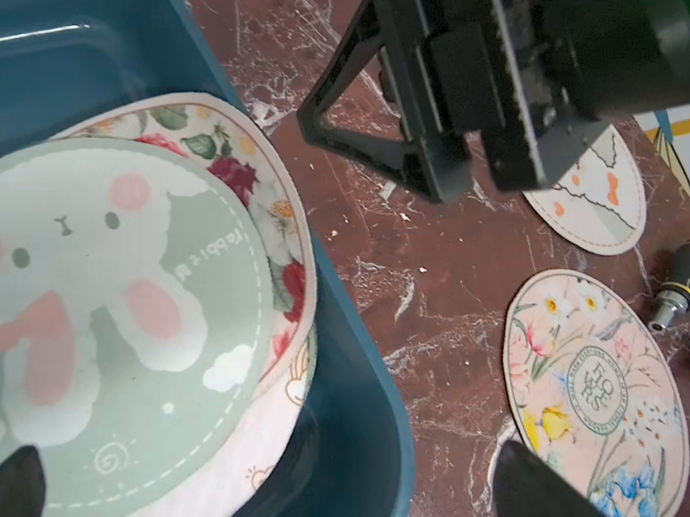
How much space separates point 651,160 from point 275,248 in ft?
1.604

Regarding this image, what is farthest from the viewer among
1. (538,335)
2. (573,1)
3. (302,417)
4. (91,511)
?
(538,335)

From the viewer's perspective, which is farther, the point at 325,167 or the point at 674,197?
the point at 674,197

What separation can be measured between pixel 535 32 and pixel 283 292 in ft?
0.546

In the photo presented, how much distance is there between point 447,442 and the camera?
0.331m

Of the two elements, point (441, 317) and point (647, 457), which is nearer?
point (441, 317)

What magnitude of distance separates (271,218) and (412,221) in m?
0.158

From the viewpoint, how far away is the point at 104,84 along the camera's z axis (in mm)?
274

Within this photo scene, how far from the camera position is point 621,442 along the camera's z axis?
40.0 centimetres

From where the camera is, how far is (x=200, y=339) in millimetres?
234

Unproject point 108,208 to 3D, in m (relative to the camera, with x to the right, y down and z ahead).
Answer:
(-0.127, -0.024, 0.226)

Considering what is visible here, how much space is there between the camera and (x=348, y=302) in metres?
0.240

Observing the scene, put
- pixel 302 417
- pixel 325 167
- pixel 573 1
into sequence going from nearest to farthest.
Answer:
pixel 573 1 < pixel 302 417 < pixel 325 167

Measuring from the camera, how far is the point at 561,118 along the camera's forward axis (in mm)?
137

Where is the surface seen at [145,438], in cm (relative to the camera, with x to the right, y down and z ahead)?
(-9.5, 7.9, 21.2)

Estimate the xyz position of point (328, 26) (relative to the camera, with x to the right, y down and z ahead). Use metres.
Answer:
(-0.016, -0.194, 0.391)

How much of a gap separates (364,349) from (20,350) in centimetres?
16.2

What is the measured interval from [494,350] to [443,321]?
0.149ft

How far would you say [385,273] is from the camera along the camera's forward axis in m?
0.346

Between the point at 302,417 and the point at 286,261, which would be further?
the point at 302,417

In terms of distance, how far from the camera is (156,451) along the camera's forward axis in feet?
0.701

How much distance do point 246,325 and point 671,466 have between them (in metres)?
0.362

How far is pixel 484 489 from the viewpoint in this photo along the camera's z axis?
1.097 ft
